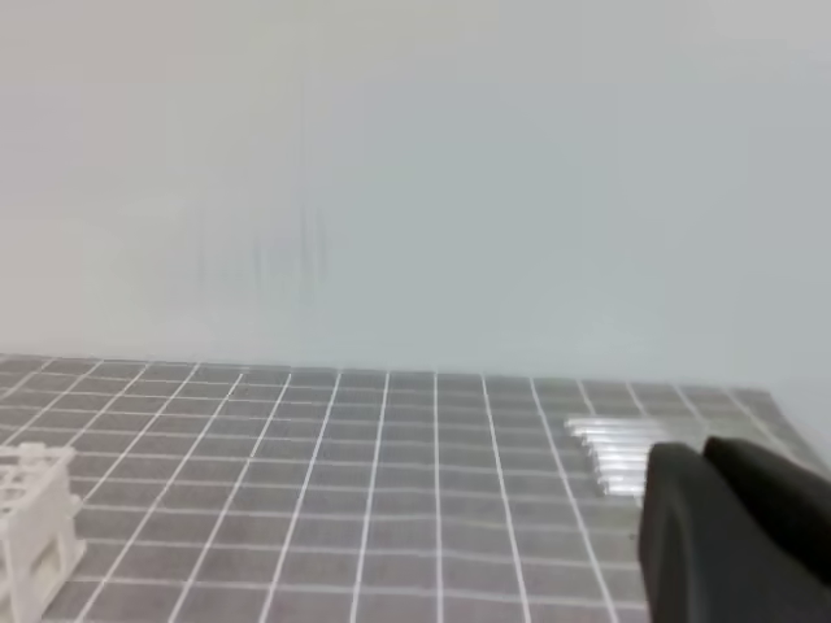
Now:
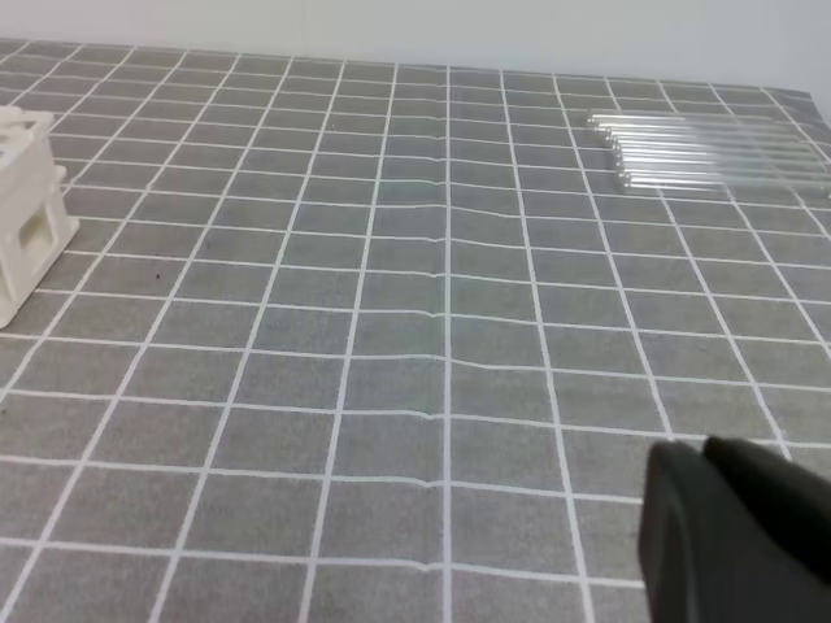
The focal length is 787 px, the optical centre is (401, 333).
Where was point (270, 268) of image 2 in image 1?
[266, 590]
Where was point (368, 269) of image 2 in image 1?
[362, 589]
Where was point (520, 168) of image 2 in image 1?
[505, 475]
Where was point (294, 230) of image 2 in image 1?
[290, 546]
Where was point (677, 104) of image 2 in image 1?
[647, 407]
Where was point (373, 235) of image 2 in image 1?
[367, 549]
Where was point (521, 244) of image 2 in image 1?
[510, 557]
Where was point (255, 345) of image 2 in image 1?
out of view
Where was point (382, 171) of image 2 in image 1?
[375, 481]
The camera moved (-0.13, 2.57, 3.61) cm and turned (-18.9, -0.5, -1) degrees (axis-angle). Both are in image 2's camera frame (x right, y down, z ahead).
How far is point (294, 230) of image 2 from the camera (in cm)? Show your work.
Same point in image 1: (290, 546)
Lens distortion: small
Without the rotation = (290, 546) rotated by (18.9, 0.5, 1) degrees = (299, 279)
Shift in y = 279 - 230 = 49 px
Pixels from centre = 279 - 333 = -54 px
Depth = (focal length × move down - pixels from centre × move ahead) / shift = (787 × 2.57 - (-54) × 3.61) / 49 = (2022.59 - (-194.94)) / 49 = 2217.53 / 49 = 45.3 cm
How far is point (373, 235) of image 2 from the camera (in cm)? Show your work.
Same point in image 1: (367, 549)
Lens distortion: small
Without the rotation = (367, 549) rotated by (18.9, 0.5, 1) degrees = (374, 284)
Shift in y = 284 - 235 = 49 px
Pixels from centre = 284 - 333 = -49 px
Depth = (focal length × move down - pixels from centre × move ahead) / shift = (787 × 2.57 - (-49) × 3.61) / 49 = (2022.59 - (-176.89)) / 49 = 2199.48 / 49 = 44.9 cm
